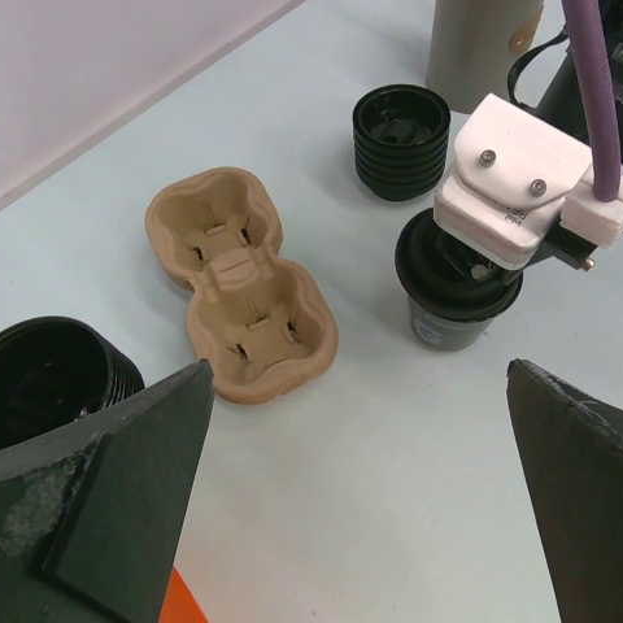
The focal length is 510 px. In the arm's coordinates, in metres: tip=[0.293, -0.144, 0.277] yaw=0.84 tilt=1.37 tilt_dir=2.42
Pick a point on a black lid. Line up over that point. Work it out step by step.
Black lid: pixel (451, 279)
Where the gripper would land: (372, 505)
Error right in the image ≈ 0.057 m
Error up in the image ≈ 0.129 m
Image right, in the arm's axes = (cos(yaw), sin(yaw)) = (cos(0.84), sin(0.84)) = (0.667, 0.745)
Image up, in the arm's axes = (-sin(yaw), cos(yaw)) = (-0.745, 0.667)
Move = error right * image right + error up * image up = 0.057 * (0.667, 0.745) + 0.129 * (-0.745, 0.667) = (-0.058, 0.129) m
New position = tip + move = (0.293, -0.144) + (-0.058, 0.129) = (0.235, -0.015) m
Length of the move = sqrt((-0.058)^2 + 0.129^2) = 0.141 m
Lined up before moving (within 0.02 m)? 0.141 >= 0.02, so no
